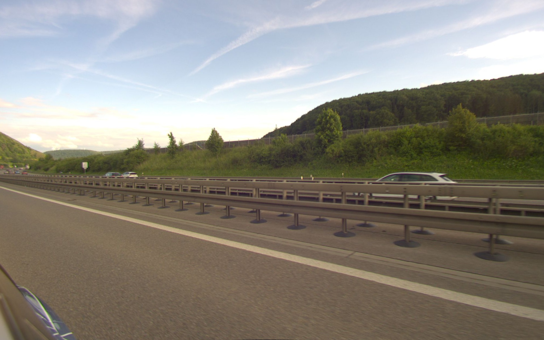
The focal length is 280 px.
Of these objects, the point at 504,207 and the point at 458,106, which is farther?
the point at 458,106

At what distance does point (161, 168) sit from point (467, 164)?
55718 millimetres

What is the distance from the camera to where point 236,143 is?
198 ft

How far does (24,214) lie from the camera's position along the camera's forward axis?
1040cm

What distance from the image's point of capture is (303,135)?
51.3 metres

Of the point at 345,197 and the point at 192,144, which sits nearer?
the point at 345,197

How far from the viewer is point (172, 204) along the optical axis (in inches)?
489

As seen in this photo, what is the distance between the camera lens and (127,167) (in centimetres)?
7075

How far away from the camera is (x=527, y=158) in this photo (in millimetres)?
29263

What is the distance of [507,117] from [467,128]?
8181mm

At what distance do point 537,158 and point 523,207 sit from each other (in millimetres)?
32365

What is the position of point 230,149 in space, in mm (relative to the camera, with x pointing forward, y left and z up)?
(58371, 7664, 3973)

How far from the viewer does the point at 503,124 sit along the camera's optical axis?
31.5m

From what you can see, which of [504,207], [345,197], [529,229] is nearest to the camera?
[529,229]

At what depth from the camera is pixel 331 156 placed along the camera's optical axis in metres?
39.7

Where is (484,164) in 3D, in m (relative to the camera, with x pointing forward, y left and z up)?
(30.96, -23.71, 0.53)

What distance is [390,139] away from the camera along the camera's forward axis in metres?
39.5

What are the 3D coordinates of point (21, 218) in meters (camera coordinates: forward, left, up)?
(9.52, 8.28, -1.62)

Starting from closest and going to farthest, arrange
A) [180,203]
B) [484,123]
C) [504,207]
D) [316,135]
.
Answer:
[504,207] < [180,203] < [484,123] < [316,135]

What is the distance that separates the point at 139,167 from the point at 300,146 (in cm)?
4560

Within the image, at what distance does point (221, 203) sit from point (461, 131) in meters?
35.0

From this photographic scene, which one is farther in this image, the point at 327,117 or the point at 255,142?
the point at 255,142

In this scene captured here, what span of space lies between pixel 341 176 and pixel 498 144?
1710 cm
